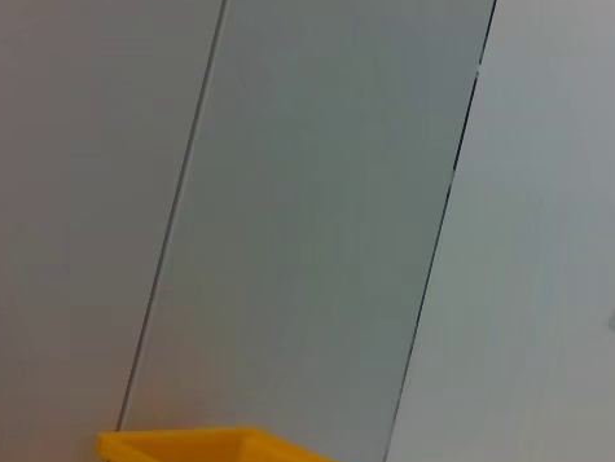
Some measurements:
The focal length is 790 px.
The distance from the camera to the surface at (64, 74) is 413 millimetres.
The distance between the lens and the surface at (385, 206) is 722 millimetres.
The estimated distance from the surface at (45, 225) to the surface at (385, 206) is 369 millimetres.
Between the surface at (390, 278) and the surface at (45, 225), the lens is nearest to the surface at (45, 225).
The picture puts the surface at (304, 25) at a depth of 577 millimetres.
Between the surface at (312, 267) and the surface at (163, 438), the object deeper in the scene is the surface at (312, 267).
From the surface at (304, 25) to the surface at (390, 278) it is 275 millimetres.
